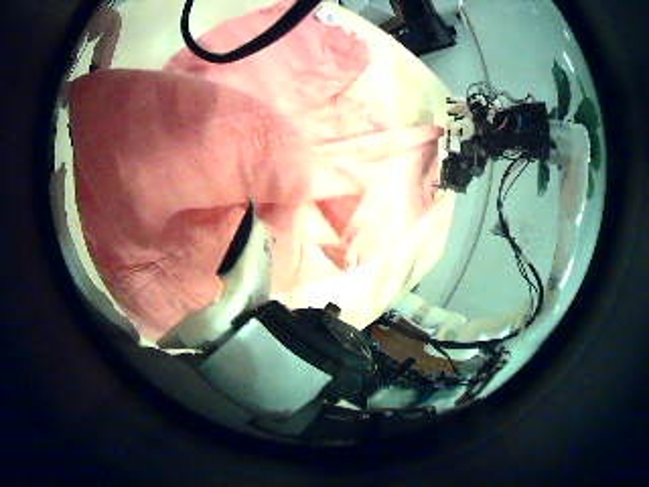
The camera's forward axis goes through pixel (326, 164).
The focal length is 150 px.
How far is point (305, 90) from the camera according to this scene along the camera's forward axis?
16.1 cm

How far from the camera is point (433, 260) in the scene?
1.714ft

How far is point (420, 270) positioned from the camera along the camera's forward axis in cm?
44.9

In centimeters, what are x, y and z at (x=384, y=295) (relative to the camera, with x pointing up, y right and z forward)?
(-36.1, 15.8, 32.2)

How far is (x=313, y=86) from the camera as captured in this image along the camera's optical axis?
16.5 centimetres

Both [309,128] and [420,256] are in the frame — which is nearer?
[309,128]

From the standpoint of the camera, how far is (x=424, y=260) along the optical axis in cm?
44.9

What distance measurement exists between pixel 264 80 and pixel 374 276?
0.392 m

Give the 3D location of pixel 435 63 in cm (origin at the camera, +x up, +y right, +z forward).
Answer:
(81.8, 88.1, 93.1)

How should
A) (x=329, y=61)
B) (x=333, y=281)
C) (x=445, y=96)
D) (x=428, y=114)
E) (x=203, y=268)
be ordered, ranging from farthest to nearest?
1. (x=445, y=96)
2. (x=428, y=114)
3. (x=333, y=281)
4. (x=329, y=61)
5. (x=203, y=268)

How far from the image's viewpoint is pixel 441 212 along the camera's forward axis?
1.504 ft

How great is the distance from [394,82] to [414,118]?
0.094 meters

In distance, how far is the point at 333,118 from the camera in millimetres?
183

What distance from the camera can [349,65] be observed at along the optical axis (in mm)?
191

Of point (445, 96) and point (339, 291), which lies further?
point (445, 96)

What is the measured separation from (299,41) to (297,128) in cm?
10.8

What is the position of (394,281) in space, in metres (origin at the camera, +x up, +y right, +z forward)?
(-0.323, 0.187, 0.335)

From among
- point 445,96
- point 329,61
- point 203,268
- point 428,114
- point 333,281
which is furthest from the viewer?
point 445,96

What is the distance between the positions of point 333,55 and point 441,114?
39.8cm

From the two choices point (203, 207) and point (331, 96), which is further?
point (331, 96)

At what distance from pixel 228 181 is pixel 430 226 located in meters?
0.548

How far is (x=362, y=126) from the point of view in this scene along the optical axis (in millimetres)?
211

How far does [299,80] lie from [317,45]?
0.059m
